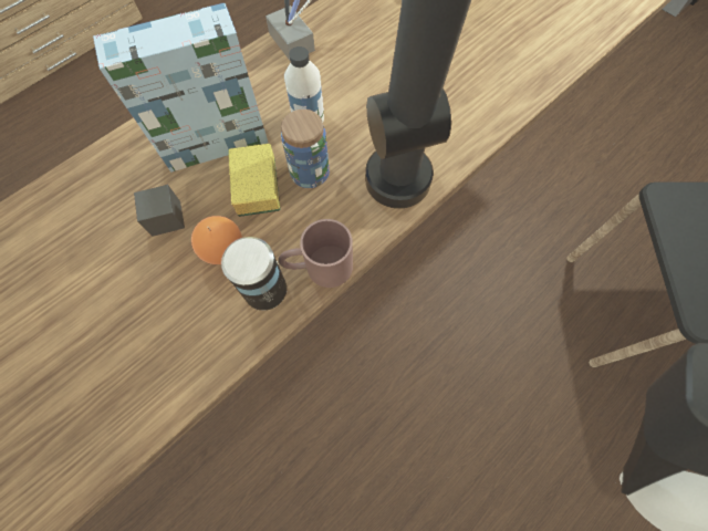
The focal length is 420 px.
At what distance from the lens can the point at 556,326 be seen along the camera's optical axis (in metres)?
1.47

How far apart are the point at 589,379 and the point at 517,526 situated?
0.51 meters

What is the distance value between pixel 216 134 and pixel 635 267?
1.53 meters

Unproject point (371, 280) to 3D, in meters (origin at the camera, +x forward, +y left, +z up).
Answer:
(1.534, -0.062, -0.054)

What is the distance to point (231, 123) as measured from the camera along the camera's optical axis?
683 mm

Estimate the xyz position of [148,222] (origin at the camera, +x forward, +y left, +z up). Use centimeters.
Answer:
(64.8, 31.3, 6.5)

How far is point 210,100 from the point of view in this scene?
629mm

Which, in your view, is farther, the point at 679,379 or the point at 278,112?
the point at 278,112

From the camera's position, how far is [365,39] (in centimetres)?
85.1

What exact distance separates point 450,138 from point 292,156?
29.6 centimetres

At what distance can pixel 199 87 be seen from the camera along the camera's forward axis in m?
0.60

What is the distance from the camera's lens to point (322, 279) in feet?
2.03

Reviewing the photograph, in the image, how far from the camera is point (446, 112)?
55.0 cm

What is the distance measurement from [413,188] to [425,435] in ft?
3.08

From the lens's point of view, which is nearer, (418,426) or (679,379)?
(679,379)

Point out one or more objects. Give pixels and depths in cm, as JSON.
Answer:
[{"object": "jar", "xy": [305, 147], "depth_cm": 62.1}, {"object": "can", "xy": [254, 272], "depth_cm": 52.8}, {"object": "mug", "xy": [323, 249], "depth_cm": 67.0}, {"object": "bottle", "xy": [303, 83], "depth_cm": 66.9}]

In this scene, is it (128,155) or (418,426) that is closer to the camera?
(128,155)

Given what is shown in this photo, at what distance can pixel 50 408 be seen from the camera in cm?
58.4
